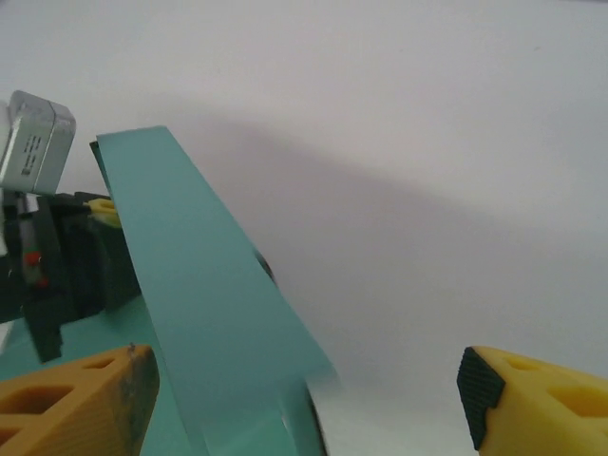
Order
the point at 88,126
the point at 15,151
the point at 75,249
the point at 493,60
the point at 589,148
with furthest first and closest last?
the point at 88,126
the point at 493,60
the point at 589,148
the point at 75,249
the point at 15,151

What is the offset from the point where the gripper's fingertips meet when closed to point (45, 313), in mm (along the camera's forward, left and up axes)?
(102, 140, -10)

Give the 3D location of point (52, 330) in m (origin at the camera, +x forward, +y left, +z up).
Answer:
(0.200, 0.138, -0.056)

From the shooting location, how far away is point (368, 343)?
10.29 inches

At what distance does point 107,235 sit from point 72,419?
0.177 metres

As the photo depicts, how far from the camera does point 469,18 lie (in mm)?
389

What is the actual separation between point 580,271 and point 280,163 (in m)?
0.250

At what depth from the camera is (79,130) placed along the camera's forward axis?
0.403 meters

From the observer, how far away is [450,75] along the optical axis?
0.358 meters

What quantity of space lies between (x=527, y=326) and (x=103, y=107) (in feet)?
1.509

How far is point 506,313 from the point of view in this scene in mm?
256

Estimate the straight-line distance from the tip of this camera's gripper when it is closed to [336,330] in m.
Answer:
0.181

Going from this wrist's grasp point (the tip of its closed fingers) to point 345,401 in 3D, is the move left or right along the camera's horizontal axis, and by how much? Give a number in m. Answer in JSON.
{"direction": "right", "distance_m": 0.025}

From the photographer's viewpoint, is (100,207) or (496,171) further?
(496,171)

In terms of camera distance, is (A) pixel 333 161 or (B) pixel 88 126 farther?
(B) pixel 88 126

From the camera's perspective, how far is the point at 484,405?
8.3cm

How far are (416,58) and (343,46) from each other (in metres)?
0.080

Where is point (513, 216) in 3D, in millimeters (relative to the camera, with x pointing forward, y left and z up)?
(286, -161, 9)

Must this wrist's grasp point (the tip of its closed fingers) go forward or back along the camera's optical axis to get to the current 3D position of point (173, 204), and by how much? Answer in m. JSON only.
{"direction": "forward", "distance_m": 0.069}

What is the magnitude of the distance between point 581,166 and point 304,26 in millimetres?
316

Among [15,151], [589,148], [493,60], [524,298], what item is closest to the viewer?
[15,151]

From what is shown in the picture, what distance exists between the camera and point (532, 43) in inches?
14.19

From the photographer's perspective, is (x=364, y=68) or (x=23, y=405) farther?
(x=364, y=68)

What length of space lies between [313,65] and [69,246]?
0.294 metres

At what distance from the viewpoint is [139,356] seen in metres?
0.086

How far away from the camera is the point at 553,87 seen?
13.12 inches

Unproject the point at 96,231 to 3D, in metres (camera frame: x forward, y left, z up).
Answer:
(0.217, 0.123, -0.002)
